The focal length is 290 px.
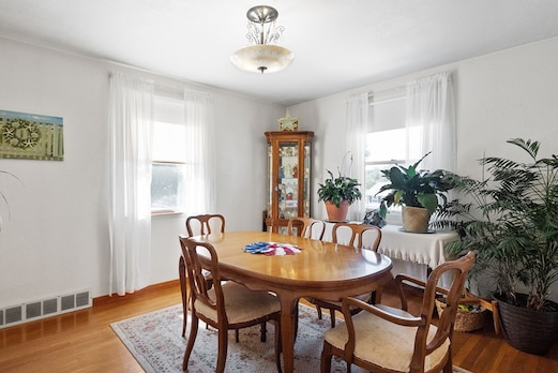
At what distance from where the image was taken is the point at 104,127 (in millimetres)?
3037

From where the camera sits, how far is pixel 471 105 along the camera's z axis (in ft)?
10.2

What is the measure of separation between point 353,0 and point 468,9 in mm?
851

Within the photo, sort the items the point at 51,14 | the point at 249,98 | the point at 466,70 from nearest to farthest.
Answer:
the point at 51,14 → the point at 466,70 → the point at 249,98

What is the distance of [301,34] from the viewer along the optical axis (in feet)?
8.23

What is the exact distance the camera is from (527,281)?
2480 mm

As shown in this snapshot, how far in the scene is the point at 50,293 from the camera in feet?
8.94

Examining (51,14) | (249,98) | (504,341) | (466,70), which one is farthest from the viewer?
(249,98)

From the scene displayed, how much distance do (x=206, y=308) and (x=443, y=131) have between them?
291 centimetres

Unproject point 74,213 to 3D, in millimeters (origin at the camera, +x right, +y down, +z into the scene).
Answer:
(-2064, 274, 2858)

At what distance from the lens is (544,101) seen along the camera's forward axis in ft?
8.91

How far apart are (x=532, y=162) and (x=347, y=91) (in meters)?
2.18

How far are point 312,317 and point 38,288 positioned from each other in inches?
102

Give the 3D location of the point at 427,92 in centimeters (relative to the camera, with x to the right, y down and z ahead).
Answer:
(162, -103, 331)

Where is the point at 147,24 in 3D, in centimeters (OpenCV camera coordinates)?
(-106, -130, 229)

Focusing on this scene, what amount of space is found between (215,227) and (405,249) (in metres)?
2.31

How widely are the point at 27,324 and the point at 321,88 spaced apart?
4.09 meters

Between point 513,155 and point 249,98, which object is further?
point 249,98

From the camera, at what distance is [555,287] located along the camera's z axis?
2.70m

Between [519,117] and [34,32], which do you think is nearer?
[34,32]

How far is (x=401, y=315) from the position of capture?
175 centimetres

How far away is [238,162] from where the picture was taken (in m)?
4.26

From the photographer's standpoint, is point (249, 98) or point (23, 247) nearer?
point (23, 247)
